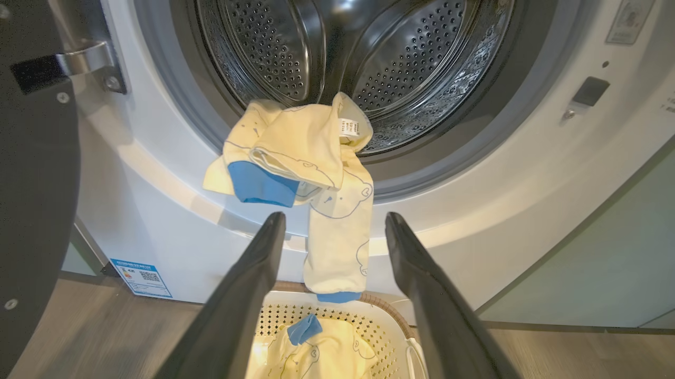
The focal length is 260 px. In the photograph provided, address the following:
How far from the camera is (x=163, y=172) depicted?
269 millimetres

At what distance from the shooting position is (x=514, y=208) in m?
0.278

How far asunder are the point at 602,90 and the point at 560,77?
0.138 feet

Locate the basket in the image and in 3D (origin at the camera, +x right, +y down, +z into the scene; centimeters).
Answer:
(377, 329), at (6.3, 23.3, 40.8)

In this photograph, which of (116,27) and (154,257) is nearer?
(116,27)

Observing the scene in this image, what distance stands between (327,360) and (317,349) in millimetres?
22

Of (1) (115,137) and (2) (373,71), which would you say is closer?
(1) (115,137)

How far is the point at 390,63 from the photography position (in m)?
0.491

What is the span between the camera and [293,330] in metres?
0.389

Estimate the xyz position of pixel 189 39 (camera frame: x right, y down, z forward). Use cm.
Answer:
(-12.7, -12.5, 21.4)

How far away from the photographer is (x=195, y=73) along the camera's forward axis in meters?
0.215

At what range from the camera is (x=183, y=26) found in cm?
20.3

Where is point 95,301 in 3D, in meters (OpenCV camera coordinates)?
(-0.451, 0.218, 0.453)

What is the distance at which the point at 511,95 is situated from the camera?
0.214m

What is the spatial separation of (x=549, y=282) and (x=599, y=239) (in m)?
0.104

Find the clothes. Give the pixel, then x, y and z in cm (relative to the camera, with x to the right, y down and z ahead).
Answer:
[316,173], at (-2.0, -0.9, 24.0)

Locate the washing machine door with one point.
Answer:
(31, 185)

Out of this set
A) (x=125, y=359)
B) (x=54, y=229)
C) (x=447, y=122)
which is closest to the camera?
(x=54, y=229)

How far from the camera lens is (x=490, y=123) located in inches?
9.11

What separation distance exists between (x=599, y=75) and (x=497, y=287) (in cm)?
31.8
